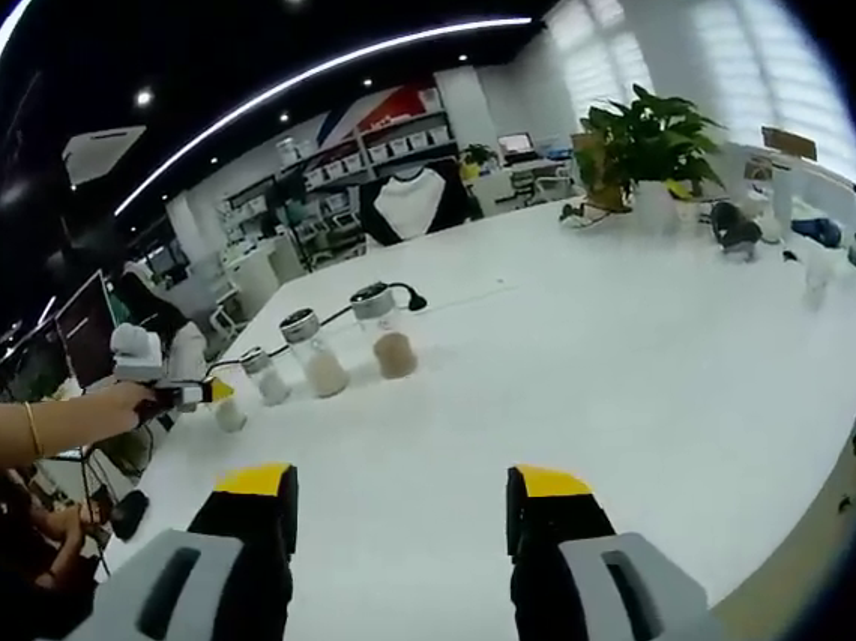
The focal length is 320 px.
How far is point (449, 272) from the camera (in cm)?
71.6
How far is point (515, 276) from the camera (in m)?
0.58
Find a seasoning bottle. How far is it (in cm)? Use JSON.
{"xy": [301, 328], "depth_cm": 39.8}
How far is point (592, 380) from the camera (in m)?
0.30
